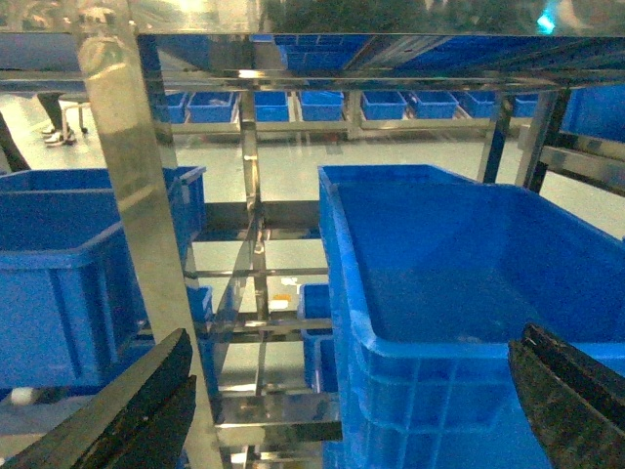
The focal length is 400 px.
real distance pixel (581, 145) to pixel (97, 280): 102cm
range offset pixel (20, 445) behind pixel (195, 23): 20cm
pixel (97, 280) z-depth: 44cm
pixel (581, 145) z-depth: 92cm
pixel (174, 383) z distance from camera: 9cm
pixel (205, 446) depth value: 43cm
